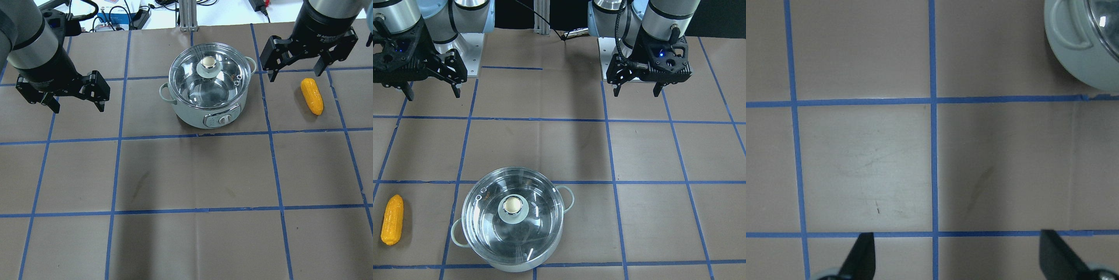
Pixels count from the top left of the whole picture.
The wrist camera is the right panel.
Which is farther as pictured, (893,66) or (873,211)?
(873,211)

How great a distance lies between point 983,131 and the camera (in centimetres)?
46.1

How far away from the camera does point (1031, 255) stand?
1.598ft

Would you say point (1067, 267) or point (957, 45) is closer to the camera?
point (1067, 267)

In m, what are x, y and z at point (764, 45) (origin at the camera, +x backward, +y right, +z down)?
(-0.451, -0.287, -0.158)

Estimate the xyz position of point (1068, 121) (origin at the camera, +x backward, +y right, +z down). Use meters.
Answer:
(-0.455, 0.226, -0.031)

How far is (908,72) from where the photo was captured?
17.77 inches

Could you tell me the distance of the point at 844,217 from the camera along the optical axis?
48.7cm

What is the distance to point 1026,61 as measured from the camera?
445mm

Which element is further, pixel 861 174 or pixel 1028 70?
pixel 861 174

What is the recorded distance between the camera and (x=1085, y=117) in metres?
0.453

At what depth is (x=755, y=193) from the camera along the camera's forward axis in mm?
484

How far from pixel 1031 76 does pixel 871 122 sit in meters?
0.281

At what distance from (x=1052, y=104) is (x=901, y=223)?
33.5cm

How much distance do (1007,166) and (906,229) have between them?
21.3 centimetres

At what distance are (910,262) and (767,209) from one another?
0.277m

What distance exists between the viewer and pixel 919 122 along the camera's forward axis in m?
0.462
